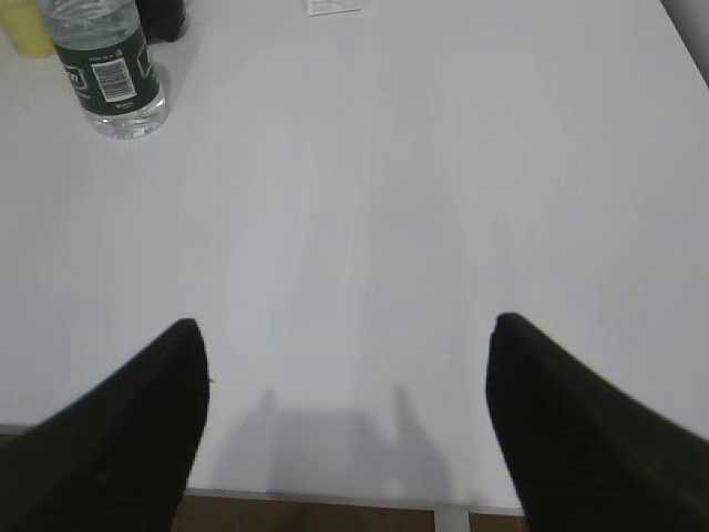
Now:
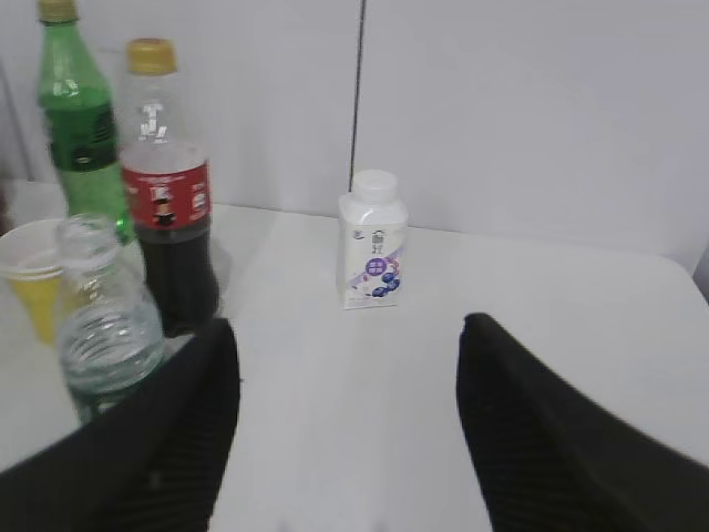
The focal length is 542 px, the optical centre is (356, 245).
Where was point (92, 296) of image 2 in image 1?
out of view
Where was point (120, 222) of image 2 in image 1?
out of view
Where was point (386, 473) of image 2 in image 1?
[353, 133]
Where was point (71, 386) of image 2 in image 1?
[58, 49]
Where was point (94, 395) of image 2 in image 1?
[81, 56]
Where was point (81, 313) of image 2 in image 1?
out of view
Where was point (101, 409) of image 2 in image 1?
[90, 72]
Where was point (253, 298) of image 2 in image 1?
[216, 15]
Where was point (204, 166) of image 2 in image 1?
out of view
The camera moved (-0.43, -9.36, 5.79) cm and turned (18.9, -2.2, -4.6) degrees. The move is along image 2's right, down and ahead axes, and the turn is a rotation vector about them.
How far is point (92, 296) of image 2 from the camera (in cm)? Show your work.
Same point in image 1: out of view, so can't triangulate
Depth ≈ 29.7 cm
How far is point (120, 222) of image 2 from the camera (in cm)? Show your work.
Same point in image 1: out of view, so can't triangulate
Depth ≈ 54.1 cm
